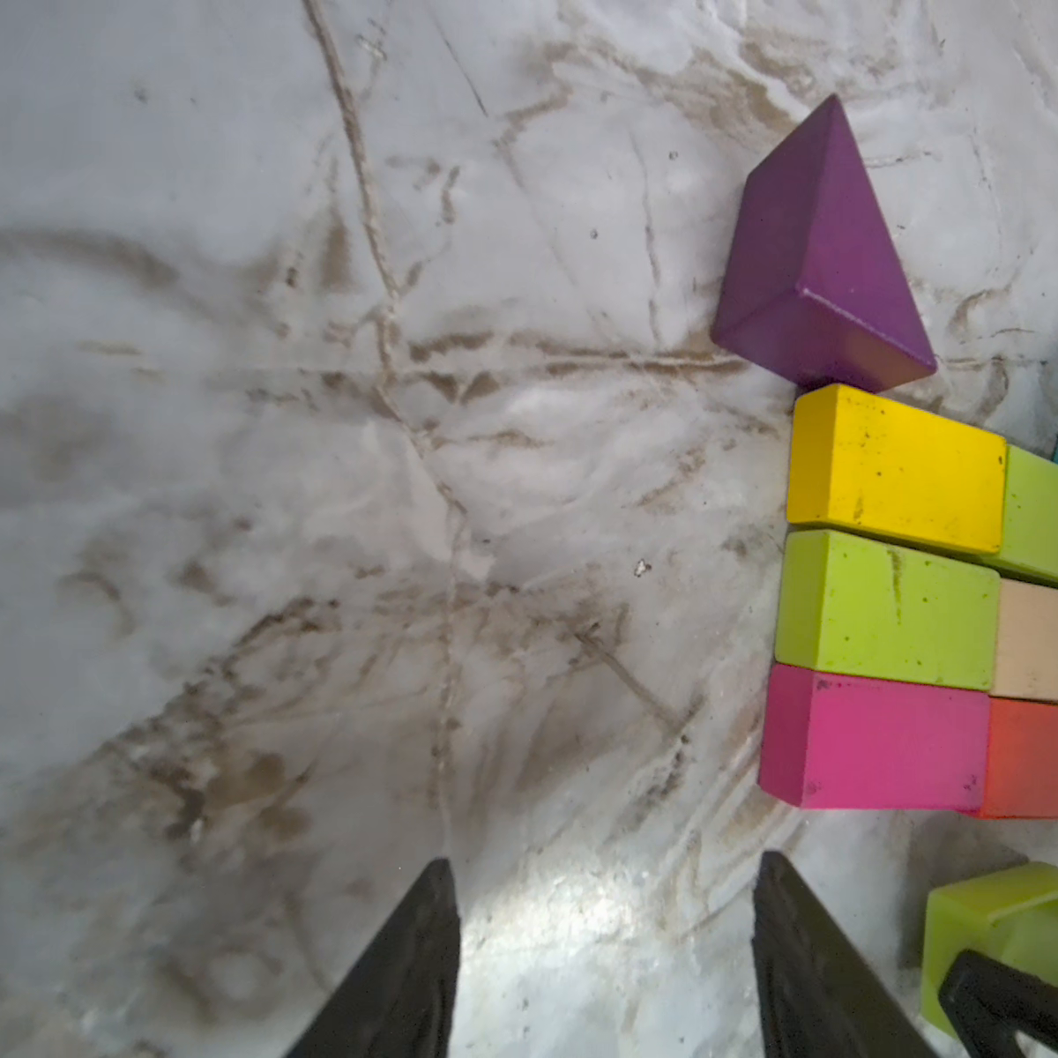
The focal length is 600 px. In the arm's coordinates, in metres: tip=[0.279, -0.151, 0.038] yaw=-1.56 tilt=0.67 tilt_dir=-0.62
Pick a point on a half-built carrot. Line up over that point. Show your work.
Half-built carrot: pixel (905, 750)
Spot straight below the gripper: (545, 819)
Error right in the image: about 0.084 m
Error up in the image: about 0.008 m
Image right, in the arm's axes = (cos(yaw), sin(yaw)) = (cos(-1.56), sin(-1.56)) = (0.011, -1.000)
Image up, in the arm's axes = (-sin(yaw), cos(yaw)) = (1.000, 0.011)
Move = error right * image right + error up * image up = 0.084 * (0.011, -1.000) + 0.008 * (1.000, 0.011) = (0.009, -0.084) m
Target = tip + move = (0.279, -0.151) + (0.009, -0.084) = (0.288, -0.235) m
Length of the move = sqrt(0.009^2 + (-0.084)^2) = 0.084 m
Lined up already (within 0.02 m)? 0.084 >= 0.02, so no
